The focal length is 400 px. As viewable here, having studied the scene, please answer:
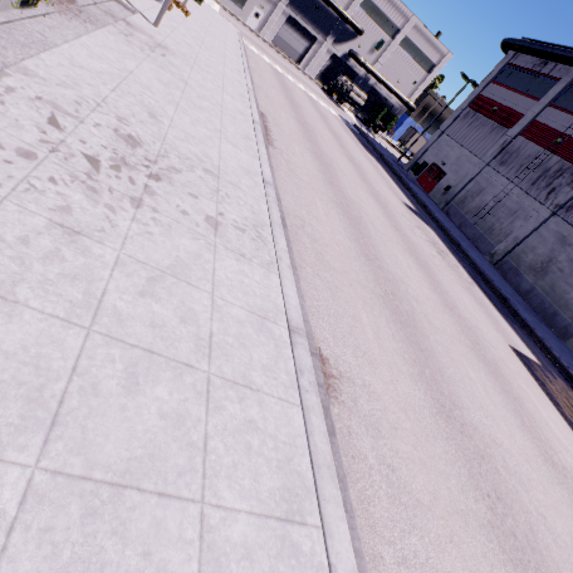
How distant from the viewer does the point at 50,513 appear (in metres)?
2.70

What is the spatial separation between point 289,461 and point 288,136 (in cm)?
1494

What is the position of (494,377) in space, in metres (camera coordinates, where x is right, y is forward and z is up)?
(5.61, 11.16, -2.39)

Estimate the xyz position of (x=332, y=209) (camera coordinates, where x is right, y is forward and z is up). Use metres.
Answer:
(1.50, 12.87, 2.56)

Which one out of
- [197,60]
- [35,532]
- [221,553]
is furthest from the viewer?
[197,60]

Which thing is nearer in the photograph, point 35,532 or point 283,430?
point 35,532

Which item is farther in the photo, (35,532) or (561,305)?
(561,305)

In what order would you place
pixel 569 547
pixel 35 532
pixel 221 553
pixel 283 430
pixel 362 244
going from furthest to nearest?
pixel 362 244 > pixel 569 547 > pixel 283 430 > pixel 221 553 > pixel 35 532

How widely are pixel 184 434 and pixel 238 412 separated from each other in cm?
68

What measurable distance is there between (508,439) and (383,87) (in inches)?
2400

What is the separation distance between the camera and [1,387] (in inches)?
117

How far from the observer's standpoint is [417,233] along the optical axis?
19.6m

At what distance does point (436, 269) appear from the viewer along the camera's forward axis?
16.3m

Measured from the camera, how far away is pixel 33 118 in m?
5.39

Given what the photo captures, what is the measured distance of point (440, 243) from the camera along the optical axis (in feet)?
71.6

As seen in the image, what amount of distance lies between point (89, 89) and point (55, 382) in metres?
6.15

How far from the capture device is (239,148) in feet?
33.7

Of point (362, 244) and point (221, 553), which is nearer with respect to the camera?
point (221, 553)

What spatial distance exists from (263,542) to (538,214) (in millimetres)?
28801

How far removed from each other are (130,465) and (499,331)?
50.7 feet

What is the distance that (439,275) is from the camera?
15.8 m

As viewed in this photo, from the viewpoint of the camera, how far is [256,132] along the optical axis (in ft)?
41.2

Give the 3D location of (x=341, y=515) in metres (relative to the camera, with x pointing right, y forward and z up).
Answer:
(0.53, 4.15, -2.18)
